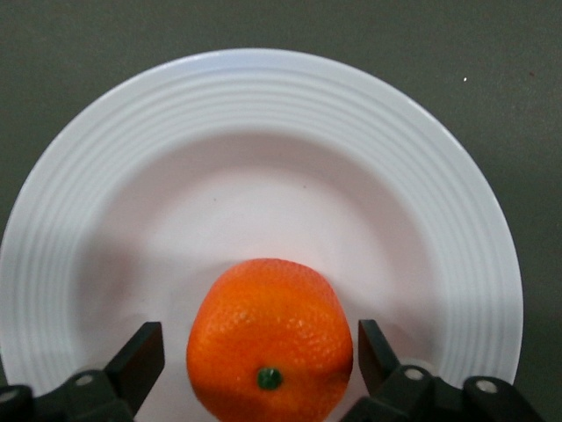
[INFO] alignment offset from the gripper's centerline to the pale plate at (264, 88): 0.2 cm to the right and 11.6 cm up
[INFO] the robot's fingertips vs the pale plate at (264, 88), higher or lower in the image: lower
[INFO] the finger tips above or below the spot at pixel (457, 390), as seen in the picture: above
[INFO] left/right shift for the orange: 0.6 cm to the right
